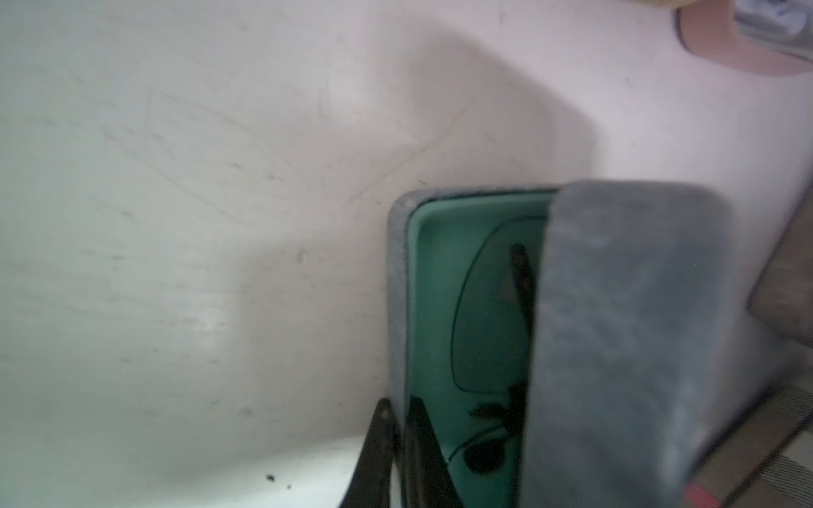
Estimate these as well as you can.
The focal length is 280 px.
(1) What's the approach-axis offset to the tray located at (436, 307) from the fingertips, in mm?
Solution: 9mm
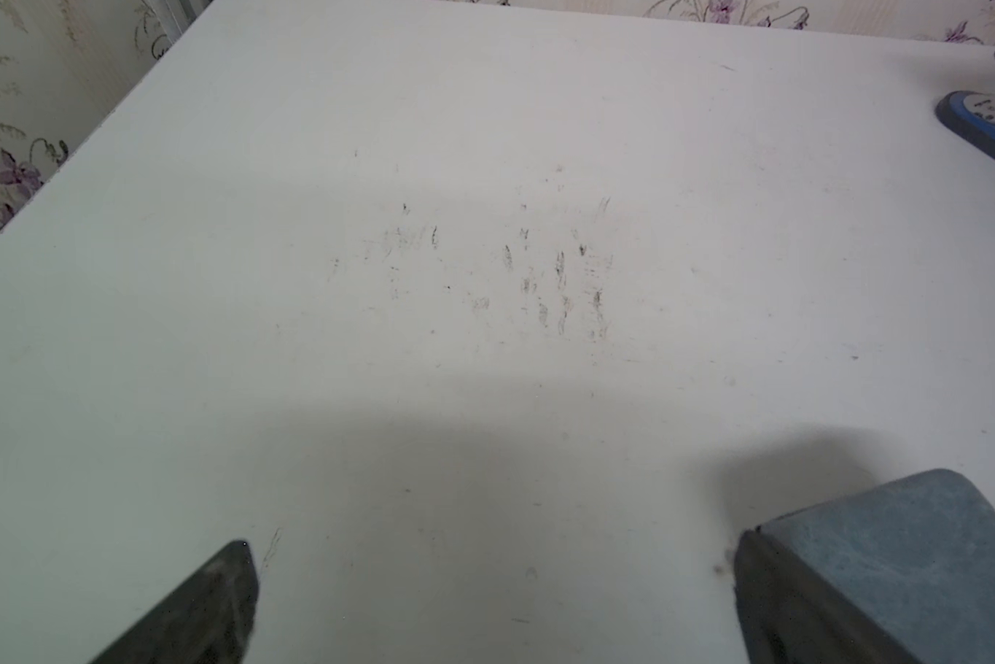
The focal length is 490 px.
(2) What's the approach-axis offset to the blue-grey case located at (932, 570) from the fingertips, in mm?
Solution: 24mm
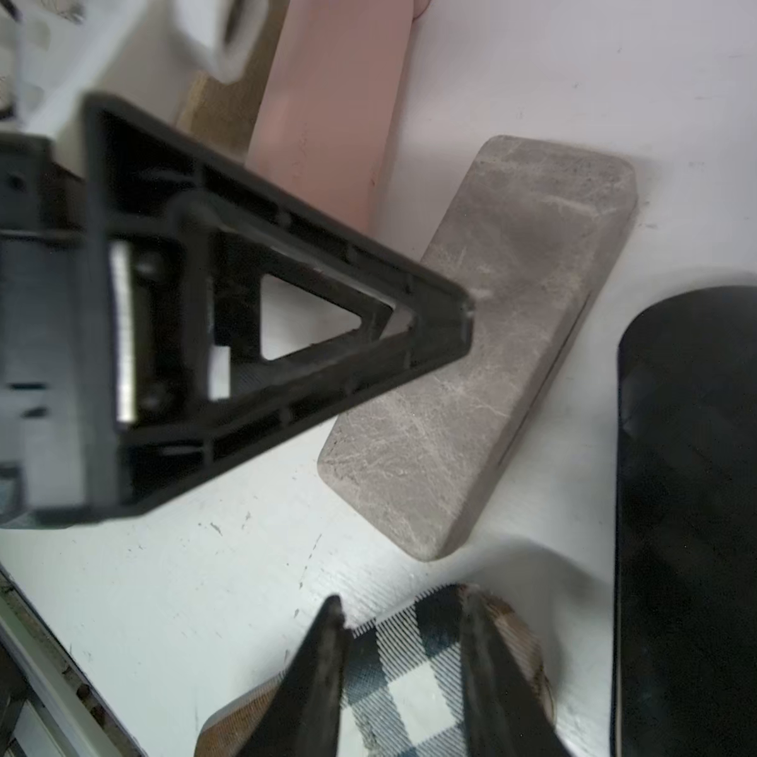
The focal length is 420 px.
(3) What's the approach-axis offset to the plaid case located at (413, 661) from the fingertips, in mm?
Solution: 24mm
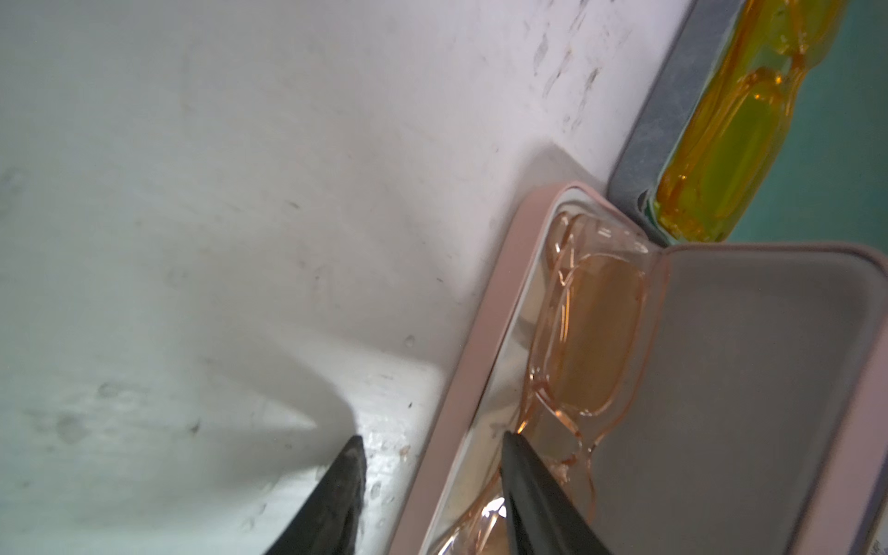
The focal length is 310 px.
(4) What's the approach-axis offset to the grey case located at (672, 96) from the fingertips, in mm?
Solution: 78mm
